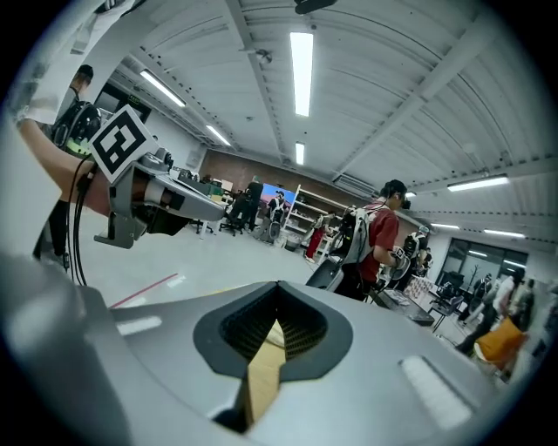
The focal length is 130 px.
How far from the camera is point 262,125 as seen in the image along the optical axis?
9.979 feet

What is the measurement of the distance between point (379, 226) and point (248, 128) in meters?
4.128

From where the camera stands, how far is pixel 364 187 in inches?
156.32

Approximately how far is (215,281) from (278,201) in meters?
2.491

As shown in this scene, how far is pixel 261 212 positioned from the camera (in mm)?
5053

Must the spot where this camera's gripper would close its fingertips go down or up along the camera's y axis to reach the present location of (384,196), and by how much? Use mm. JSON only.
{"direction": "up", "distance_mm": 227}

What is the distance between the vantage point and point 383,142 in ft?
6.233

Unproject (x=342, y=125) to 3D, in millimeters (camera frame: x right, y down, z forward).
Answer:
(1195, -1751, 2042)

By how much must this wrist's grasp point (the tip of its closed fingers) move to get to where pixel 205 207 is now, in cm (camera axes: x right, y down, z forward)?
(-9.1, -6.7, 5.5)

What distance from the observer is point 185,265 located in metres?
1.490

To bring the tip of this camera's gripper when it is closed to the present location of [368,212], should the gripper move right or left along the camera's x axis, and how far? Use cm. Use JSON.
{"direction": "right", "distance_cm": 64.9}

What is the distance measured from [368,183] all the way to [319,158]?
1.888 metres

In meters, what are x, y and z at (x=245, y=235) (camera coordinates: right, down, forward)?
(-0.942, 0.484, 3.621)

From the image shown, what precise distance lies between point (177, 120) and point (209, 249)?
187.19 inches

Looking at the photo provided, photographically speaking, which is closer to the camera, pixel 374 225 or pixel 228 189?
pixel 374 225

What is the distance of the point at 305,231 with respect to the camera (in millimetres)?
4494

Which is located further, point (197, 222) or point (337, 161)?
point (337, 161)

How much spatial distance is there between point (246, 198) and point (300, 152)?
1.752 m

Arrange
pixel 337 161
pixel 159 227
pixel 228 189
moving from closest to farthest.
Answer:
pixel 159 227, pixel 337 161, pixel 228 189

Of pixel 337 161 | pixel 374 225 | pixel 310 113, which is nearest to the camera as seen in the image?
pixel 374 225

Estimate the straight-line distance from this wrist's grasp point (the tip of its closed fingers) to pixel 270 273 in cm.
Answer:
222.2

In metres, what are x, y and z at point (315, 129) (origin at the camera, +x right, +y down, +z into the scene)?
(0.787, -1.939, 2.487)

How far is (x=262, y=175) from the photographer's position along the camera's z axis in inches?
195.05

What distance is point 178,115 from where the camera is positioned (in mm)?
3149

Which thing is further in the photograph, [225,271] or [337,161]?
[337,161]

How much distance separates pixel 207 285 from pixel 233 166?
4.817 meters

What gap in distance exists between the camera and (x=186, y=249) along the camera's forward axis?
182.2 cm
